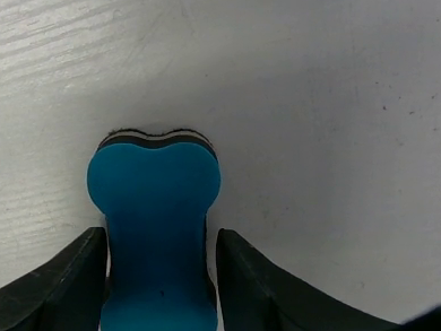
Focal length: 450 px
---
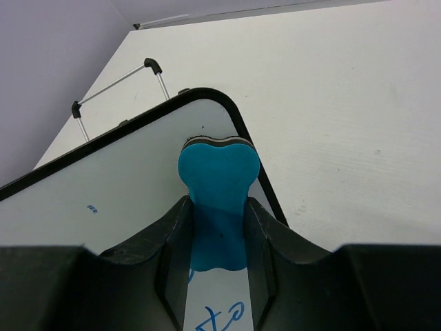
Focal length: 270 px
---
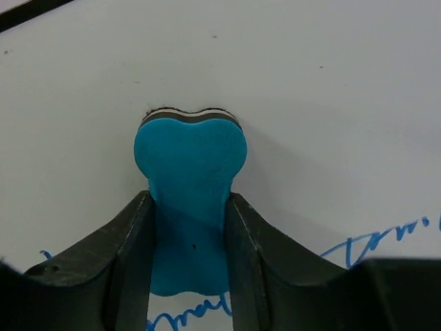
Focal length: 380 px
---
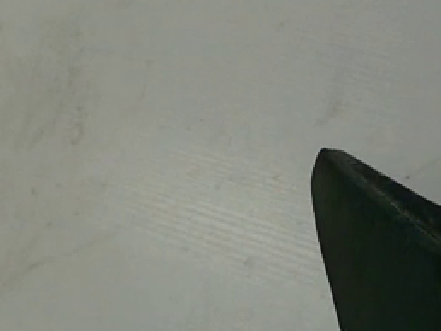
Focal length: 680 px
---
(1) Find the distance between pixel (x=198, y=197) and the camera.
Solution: about 40.2 cm
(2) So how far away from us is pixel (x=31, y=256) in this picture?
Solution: about 42.0 cm
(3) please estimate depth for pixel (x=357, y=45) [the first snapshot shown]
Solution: about 14.1 cm
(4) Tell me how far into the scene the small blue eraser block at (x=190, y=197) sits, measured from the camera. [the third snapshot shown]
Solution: about 13.3 cm
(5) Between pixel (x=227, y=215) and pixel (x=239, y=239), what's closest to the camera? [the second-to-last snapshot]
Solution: pixel (x=239, y=239)
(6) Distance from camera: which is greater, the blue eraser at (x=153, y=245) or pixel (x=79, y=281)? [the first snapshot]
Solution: the blue eraser at (x=153, y=245)
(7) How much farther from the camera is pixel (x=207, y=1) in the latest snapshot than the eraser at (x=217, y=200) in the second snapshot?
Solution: 30.7 cm
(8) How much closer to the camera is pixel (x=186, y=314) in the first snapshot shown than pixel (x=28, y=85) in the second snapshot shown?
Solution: 44.6 cm
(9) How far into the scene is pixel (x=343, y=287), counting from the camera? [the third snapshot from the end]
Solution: about 3.9 cm
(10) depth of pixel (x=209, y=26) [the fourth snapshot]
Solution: about 43.2 cm
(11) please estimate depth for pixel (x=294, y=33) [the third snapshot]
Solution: about 13.5 cm
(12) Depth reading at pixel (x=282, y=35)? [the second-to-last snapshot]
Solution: about 13.4 cm
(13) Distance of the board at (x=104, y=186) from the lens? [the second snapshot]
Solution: about 14.9 cm
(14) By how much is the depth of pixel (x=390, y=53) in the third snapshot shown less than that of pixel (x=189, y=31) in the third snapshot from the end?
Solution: 40.4 cm
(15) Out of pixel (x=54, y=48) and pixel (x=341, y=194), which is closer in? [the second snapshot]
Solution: pixel (x=341, y=194)
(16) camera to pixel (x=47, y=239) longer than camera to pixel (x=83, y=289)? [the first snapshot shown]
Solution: yes
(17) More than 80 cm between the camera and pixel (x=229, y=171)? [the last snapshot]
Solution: no
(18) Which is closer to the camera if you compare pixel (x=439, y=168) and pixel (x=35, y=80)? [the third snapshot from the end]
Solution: pixel (x=439, y=168)
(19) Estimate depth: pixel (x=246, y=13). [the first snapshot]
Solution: about 13.3 cm
